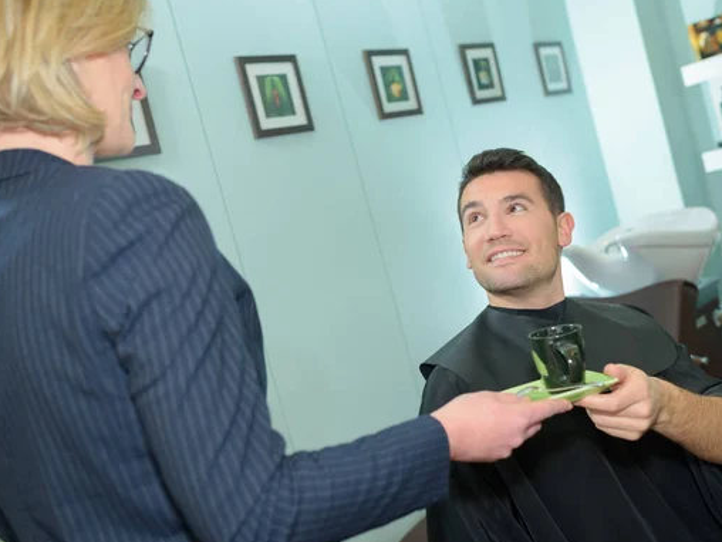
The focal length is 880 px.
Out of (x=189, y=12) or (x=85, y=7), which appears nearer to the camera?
(x=85, y=7)

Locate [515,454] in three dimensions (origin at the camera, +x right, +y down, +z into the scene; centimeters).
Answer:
(33, 40, 189)

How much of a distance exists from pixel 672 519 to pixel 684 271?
2.21 m

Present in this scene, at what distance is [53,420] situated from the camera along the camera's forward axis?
0.93 m

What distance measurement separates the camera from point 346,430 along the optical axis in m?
3.33

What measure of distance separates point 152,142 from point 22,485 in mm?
1952

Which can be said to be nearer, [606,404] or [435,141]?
[606,404]

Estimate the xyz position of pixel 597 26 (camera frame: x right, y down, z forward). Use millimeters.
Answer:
(1292, -1334, 4752)

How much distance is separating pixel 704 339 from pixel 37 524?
3.55m

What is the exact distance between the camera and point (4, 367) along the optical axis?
0.95m

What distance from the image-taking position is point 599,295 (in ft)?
13.6

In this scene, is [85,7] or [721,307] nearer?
[85,7]

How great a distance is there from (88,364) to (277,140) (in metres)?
2.47

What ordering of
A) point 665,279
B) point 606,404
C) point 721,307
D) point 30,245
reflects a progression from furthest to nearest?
point 721,307 → point 665,279 → point 606,404 → point 30,245

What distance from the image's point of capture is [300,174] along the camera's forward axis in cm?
336

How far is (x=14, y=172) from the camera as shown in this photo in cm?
100

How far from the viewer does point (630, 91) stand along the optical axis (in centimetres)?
475

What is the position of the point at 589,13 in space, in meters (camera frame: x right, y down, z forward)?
(1.25, -1.41, 4.76)

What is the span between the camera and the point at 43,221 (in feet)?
3.02

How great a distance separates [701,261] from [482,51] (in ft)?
4.90

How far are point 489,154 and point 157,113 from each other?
3.85ft

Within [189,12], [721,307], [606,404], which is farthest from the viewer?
[721,307]

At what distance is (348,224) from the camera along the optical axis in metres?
3.54
